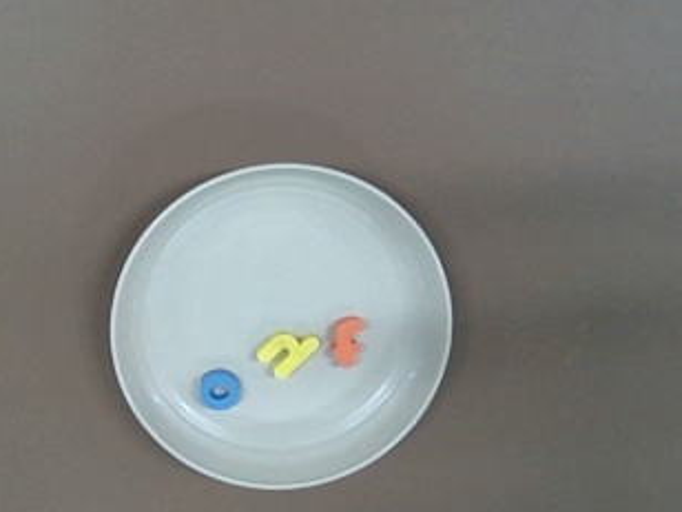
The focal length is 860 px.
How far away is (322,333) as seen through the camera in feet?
1.708

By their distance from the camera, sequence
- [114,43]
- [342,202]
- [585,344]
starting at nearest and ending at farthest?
[114,43] < [342,202] < [585,344]

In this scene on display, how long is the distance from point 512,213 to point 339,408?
0.157m

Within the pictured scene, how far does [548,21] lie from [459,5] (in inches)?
2.05

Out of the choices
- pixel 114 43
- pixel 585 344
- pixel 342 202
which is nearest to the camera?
pixel 114 43

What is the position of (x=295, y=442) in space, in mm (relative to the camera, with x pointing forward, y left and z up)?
(531, 29, -115)

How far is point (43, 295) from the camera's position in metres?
0.492

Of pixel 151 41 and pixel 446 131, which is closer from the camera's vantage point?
pixel 151 41

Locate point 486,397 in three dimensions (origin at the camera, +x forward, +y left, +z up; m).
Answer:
(0.550, -0.089, -0.089)

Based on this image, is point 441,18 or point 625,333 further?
point 625,333

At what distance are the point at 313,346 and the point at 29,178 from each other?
0.193 meters

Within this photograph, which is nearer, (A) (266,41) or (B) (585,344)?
(A) (266,41)

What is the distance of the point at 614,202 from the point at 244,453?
269 mm

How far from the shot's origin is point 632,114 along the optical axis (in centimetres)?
52.1

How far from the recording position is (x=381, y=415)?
0.529m

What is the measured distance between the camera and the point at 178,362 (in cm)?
51.0

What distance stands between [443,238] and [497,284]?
4.5cm

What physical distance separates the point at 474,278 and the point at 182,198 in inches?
7.27

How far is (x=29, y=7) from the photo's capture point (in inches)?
17.81

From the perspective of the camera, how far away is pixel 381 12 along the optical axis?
48.4 cm

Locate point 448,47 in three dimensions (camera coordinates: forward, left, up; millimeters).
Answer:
(495, -60, 118)

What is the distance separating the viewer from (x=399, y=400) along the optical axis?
1.727 feet

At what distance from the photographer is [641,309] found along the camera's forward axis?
0.551m
